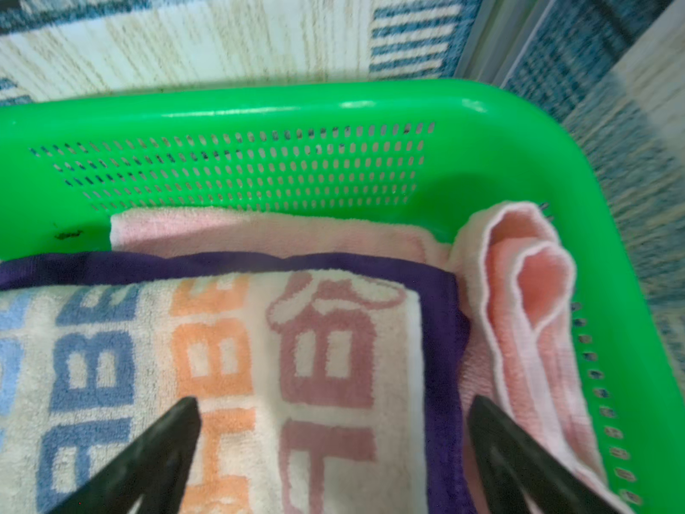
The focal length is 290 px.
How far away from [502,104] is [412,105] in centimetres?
4.9

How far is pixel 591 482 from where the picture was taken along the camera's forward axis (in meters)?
0.117

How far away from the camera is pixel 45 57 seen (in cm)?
18.1

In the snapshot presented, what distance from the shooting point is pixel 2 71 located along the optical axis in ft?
0.597

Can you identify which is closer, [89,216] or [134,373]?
[134,373]

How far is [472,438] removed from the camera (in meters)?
0.100

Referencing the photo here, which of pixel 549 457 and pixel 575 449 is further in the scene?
pixel 575 449

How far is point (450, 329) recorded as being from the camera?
151 mm

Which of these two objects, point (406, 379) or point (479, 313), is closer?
point (406, 379)

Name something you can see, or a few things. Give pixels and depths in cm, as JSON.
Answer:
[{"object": "pink towel", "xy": [528, 312], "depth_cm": 13.5}, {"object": "deep purple towel", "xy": [444, 356], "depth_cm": 14.6}, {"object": "green perforated plastic basket", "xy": [239, 112], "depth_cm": 15.7}]

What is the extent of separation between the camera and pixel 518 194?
6.64 inches

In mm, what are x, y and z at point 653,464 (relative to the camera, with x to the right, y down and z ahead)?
(120, 75, 117)

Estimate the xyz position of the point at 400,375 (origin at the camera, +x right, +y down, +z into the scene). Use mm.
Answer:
(22, 43, 112)

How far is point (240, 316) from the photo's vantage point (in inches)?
5.66

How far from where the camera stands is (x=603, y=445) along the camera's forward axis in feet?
0.427

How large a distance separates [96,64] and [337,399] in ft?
0.841

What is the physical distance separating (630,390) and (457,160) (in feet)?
0.435

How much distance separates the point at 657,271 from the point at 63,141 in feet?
1.167
